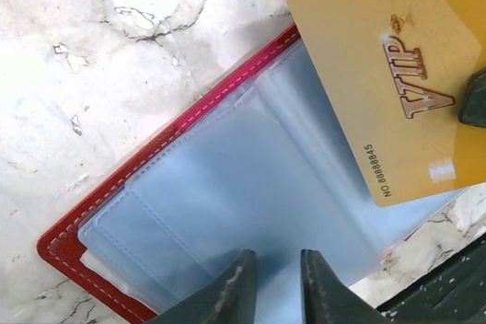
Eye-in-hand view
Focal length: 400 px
How much lateral travel brings the tool tip in line with the gold card? -> Right by 37 mm.
Advance the TCP 64 mm along its approach direction: would it remain short of the gold card? True or false? -> False.
